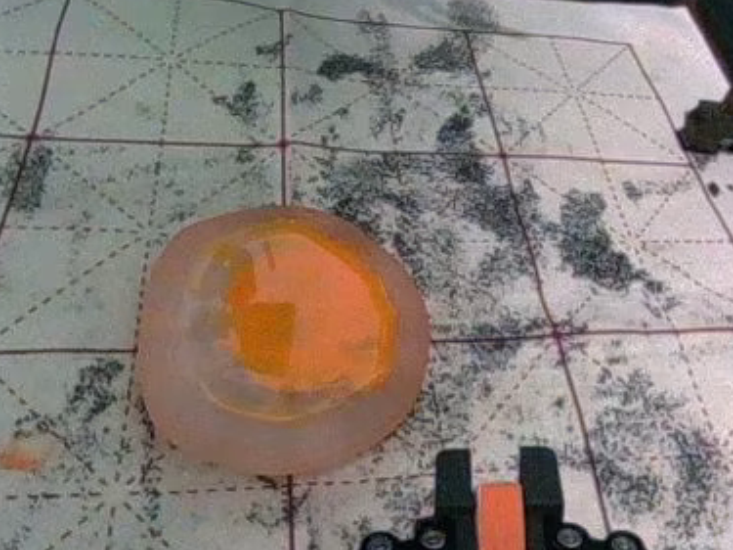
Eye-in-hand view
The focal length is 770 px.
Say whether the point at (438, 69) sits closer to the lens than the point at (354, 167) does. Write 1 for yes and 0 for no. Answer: 0
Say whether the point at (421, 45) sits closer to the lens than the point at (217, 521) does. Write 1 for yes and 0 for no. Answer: 0
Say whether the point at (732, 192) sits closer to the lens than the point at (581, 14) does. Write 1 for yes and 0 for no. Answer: 1
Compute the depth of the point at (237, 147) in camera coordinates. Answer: 331 mm
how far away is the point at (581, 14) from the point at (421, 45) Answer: 112 mm
